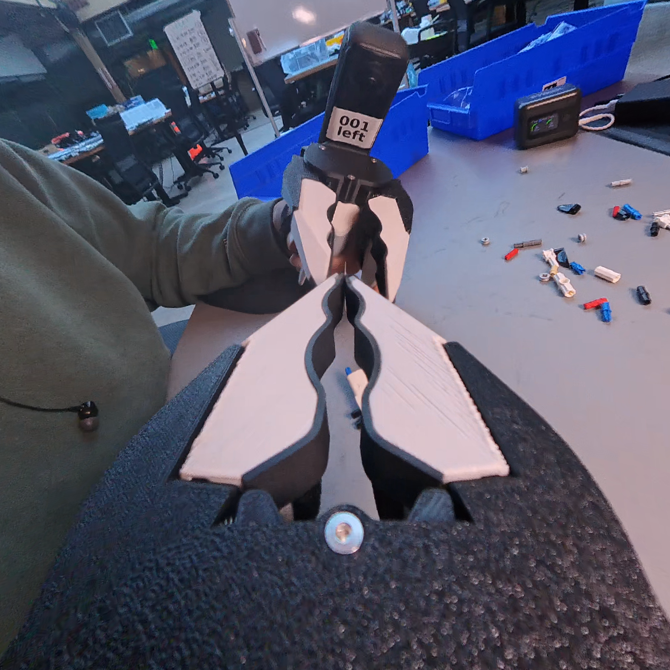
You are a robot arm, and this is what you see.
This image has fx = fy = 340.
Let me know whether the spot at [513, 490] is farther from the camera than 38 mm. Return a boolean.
true
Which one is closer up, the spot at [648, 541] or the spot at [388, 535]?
the spot at [388, 535]
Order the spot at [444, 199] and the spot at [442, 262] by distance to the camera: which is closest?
the spot at [442, 262]
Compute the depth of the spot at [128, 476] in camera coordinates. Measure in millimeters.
about 67 mm
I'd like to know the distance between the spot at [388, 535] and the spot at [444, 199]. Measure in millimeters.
about 464 mm
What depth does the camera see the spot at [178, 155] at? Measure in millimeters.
about 4115 mm
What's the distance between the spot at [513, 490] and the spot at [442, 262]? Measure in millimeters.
about 313 mm
